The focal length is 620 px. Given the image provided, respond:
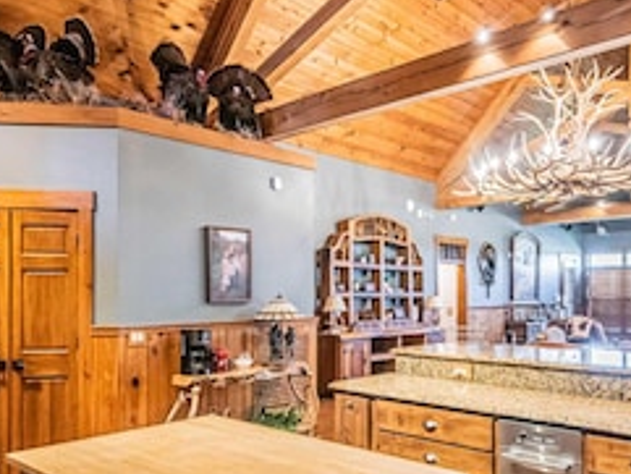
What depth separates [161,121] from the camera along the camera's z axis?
5220 millimetres

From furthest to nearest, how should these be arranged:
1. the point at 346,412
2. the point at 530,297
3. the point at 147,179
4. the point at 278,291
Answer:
the point at 530,297 → the point at 278,291 → the point at 147,179 → the point at 346,412

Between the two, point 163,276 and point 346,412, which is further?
point 163,276

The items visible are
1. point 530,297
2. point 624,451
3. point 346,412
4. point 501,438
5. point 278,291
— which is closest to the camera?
point 624,451

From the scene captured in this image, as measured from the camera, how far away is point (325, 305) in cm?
752

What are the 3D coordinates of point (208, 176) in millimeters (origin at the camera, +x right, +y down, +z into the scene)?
(-877, -483, 5555)

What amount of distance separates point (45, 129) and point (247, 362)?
241cm

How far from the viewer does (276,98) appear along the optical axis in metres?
7.13

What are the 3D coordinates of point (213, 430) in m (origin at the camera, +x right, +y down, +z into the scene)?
(-0.36, 0.74, 2.30)

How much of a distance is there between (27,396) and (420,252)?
5815 mm

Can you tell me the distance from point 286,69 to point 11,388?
376cm

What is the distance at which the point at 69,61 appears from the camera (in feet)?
16.7

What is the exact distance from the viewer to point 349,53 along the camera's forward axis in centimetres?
685

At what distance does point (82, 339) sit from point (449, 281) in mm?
6491

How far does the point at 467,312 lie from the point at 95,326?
6.67 m

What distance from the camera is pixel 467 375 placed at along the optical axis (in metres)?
3.57

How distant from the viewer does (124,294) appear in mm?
4941

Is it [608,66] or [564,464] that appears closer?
[564,464]

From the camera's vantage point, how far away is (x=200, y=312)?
17.9 feet

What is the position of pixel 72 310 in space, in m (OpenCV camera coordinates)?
(-1.77, 0.58, 4.79)

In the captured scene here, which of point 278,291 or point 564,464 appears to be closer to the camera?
point 564,464

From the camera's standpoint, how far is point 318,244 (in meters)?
7.76

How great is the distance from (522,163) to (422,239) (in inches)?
166
